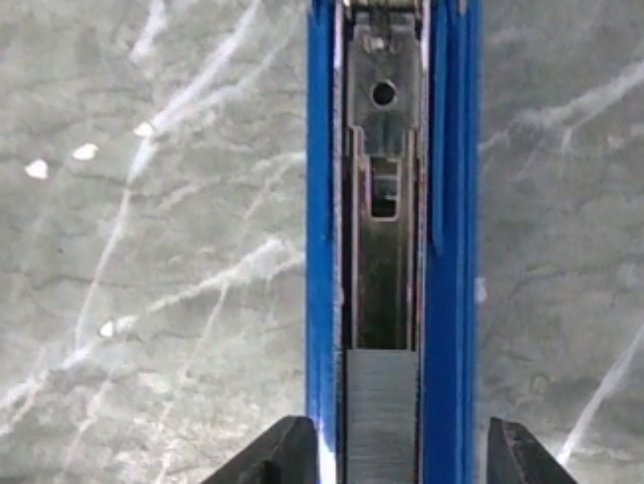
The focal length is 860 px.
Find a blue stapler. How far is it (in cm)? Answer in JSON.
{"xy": [396, 6], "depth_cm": 13.7}
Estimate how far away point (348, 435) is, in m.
0.152
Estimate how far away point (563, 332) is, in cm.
17.9
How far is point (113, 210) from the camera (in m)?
0.176
